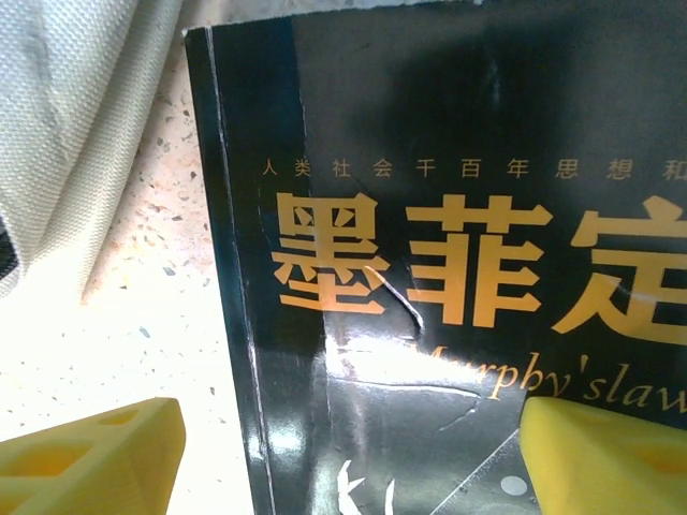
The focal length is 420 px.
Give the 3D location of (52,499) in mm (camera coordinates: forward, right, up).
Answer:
(56, -40, -32)

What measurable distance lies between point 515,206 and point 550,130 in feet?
0.046

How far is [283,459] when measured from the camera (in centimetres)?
11.8

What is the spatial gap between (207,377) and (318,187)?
0.270ft

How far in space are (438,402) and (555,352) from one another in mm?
28

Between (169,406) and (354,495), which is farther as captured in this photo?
(354,495)

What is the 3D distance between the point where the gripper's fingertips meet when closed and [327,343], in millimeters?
17

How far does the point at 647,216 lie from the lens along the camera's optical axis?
0.234ft

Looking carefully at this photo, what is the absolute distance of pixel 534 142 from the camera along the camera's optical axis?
0.072 metres

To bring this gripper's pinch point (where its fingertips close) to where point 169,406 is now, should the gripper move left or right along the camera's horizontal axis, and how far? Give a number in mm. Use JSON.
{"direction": "left", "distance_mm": 38}

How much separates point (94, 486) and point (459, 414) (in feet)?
0.235

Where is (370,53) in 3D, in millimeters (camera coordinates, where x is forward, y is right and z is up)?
(75, 5, 37)

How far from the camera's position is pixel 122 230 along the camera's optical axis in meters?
0.124

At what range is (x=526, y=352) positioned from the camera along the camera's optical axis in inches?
3.37

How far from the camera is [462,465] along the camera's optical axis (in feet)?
0.328

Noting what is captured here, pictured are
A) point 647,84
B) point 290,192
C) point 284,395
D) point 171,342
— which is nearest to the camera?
point 647,84

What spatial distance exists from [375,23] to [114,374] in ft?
0.464

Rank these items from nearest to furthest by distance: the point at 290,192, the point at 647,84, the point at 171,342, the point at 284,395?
the point at 647,84
the point at 290,192
the point at 284,395
the point at 171,342

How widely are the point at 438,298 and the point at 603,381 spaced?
37 millimetres

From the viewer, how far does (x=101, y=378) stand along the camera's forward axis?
15.1 cm

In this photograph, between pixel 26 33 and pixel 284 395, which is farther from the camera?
pixel 284 395

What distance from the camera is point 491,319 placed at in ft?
0.279

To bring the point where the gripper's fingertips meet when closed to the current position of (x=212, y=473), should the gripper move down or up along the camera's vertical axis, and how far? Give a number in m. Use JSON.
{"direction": "down", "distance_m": 0.042}

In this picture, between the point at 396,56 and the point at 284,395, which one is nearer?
the point at 396,56

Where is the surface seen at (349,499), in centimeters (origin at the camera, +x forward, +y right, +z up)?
(11.5, 0.1, -6.6)

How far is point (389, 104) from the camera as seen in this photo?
76 mm

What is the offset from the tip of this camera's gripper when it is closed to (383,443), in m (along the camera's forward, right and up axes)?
(0.011, 0.008, -0.011)
